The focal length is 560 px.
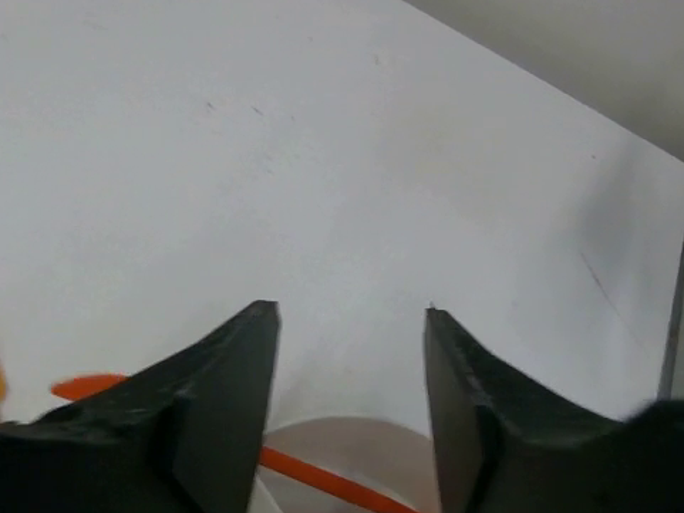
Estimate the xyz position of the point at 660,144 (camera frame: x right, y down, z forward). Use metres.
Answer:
(0.368, -0.130, 0.624)

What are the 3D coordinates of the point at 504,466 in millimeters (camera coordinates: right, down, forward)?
(18, 23, 61)

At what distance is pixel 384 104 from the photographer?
0.50m

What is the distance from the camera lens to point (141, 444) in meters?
0.07

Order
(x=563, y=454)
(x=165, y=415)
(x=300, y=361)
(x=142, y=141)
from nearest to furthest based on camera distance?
(x=563, y=454) → (x=165, y=415) → (x=300, y=361) → (x=142, y=141)

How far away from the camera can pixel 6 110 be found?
1.292 feet

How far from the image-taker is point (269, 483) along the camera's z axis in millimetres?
215

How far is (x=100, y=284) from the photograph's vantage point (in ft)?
1.10

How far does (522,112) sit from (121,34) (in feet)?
1.22

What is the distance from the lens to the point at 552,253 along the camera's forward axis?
0.44m

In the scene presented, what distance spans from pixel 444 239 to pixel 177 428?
359mm

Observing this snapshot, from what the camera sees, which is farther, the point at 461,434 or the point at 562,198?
the point at 562,198

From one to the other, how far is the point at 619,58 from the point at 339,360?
479 mm

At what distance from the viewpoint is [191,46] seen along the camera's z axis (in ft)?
1.57

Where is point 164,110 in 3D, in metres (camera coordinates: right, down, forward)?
(-0.134, -0.111, 0.430)

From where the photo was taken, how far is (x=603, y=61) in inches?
23.59

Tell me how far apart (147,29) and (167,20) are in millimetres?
22

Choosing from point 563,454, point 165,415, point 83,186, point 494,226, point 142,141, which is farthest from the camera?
point 494,226

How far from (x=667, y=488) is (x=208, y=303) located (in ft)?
1.08

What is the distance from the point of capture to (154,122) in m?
0.42

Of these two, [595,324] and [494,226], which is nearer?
[595,324]

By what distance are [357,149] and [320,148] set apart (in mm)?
31

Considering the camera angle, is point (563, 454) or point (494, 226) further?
point (494, 226)
